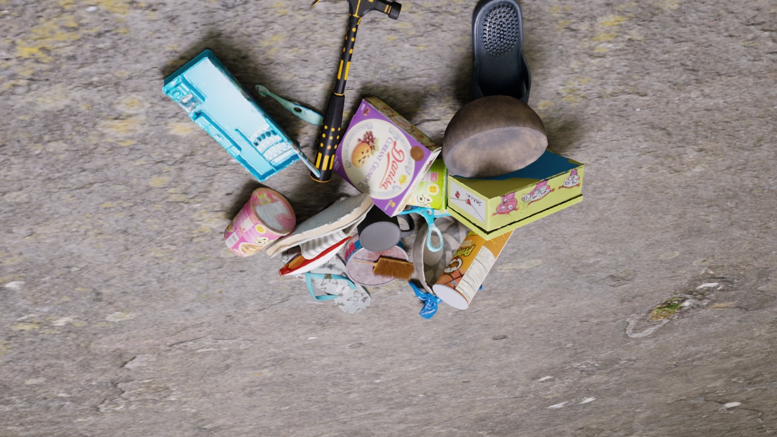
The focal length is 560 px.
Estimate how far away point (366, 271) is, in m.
1.13
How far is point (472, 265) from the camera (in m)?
1.04
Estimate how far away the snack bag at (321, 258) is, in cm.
104.2
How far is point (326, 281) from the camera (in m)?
1.15
